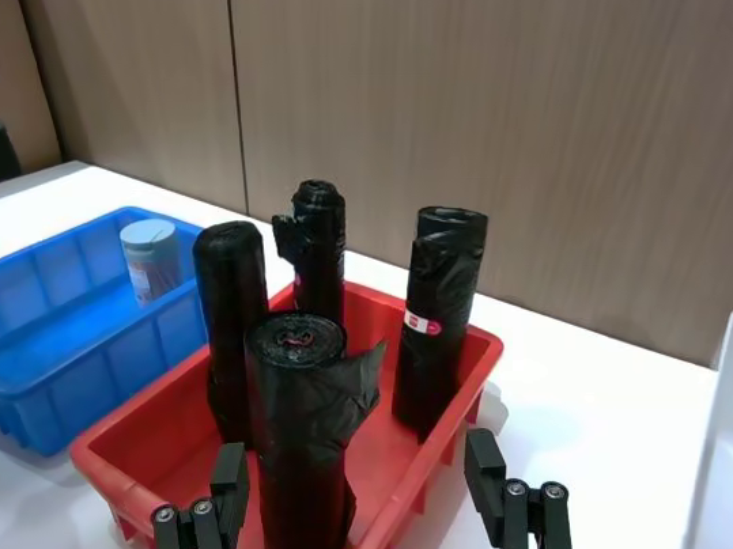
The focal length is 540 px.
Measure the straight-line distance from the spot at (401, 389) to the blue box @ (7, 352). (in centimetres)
35
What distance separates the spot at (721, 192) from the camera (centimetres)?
42
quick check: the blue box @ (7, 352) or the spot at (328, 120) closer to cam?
blue box @ (7, 352)
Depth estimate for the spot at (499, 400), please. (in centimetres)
44
